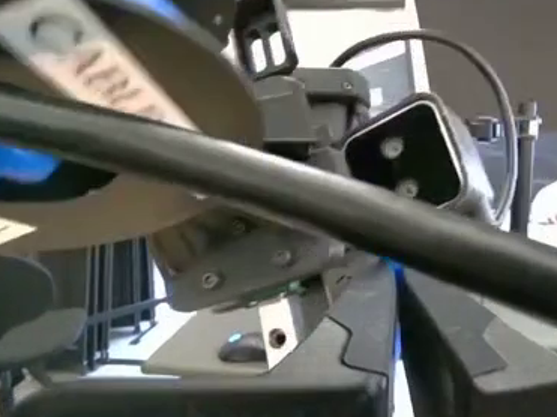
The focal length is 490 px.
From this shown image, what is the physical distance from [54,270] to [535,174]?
2.818m

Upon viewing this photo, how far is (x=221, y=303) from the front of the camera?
0.545 feet

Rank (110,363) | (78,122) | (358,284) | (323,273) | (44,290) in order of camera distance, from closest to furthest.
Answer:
(78,122), (358,284), (323,273), (44,290), (110,363)

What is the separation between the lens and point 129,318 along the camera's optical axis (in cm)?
307.6

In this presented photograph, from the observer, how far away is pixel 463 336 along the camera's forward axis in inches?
2.57

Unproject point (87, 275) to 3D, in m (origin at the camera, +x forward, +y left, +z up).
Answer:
(2.702, 0.978, -0.345)

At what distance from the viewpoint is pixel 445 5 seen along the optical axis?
114.58 inches

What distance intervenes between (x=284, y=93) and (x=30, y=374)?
2.865 m

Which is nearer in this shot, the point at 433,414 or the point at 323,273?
the point at 433,414

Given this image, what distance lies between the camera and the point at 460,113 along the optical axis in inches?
116.02

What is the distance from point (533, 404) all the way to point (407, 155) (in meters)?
0.144

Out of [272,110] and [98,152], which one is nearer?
[98,152]

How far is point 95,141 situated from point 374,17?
10.779ft

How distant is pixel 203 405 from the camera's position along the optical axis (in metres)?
0.036

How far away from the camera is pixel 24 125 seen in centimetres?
6.5

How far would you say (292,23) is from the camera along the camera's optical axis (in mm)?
3167

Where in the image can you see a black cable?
(463, 258)

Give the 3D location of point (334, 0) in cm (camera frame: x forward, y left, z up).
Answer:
(308.1, -36.7, 135.9)
